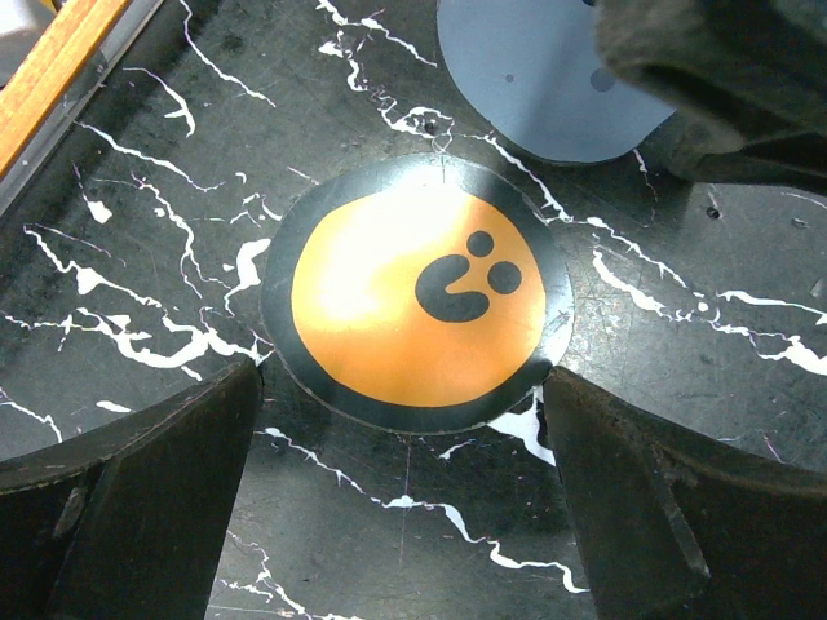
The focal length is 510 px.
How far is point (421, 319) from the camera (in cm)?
15.1
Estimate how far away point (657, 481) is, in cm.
8.2
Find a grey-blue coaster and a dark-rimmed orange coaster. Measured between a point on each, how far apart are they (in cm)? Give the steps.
Grey-blue coaster: pixel (521, 57), depth ≈ 14.5 cm
Dark-rimmed orange coaster: pixel (418, 304), depth ≈ 15.1 cm
Difference across the image ≈ 7.7 cm
Depth difference = 15.1 - 14.5 = 0.6 cm
Total distance = sqrt(difference across the image^2 + depth difference^2) = sqrt(7.7^2 + 0.6^2) = 7.7 cm
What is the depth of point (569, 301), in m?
0.15
